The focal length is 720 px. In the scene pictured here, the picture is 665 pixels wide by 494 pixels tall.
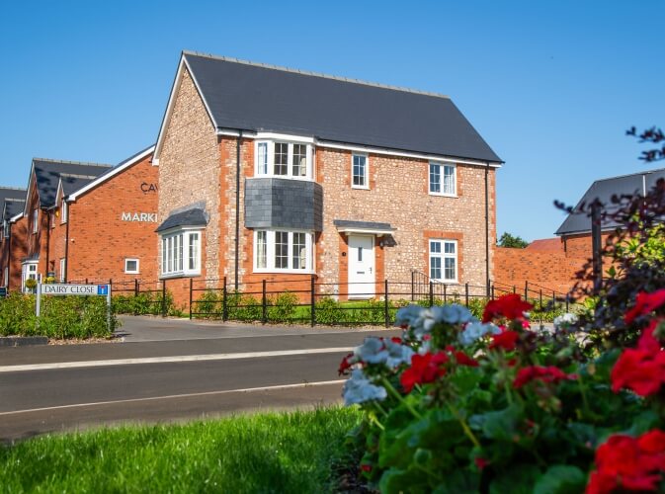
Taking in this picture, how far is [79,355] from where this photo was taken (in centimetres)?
1334

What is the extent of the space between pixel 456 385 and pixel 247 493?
5.11ft

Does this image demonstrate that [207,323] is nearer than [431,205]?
Yes

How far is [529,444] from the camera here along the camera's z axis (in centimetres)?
239

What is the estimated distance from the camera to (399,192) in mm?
28469

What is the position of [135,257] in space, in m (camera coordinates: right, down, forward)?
(-9.75, 0.51, 35.59)

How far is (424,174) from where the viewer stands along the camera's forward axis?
29.2 metres

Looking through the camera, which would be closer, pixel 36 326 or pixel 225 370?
pixel 225 370

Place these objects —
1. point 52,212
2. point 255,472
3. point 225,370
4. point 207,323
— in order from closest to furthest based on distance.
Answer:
point 255,472 → point 225,370 → point 207,323 → point 52,212

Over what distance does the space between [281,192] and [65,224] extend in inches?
563

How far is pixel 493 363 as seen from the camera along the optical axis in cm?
277

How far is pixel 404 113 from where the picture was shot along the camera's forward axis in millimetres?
31531

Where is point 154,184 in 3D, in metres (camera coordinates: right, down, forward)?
(-8.94, -3.16, 36.09)

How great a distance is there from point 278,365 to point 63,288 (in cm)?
651

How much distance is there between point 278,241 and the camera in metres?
25.6

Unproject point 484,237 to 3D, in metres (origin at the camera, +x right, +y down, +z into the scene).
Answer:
(6.42, -0.40, 30.27)

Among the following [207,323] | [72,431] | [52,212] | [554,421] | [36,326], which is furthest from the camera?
[52,212]

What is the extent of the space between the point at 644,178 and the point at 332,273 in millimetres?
27091

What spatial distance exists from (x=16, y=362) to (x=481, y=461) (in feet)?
38.2

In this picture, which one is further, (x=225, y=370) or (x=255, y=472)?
(x=225, y=370)

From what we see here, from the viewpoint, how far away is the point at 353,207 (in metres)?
27.4

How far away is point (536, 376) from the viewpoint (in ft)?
8.13

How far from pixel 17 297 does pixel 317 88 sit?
1757 cm
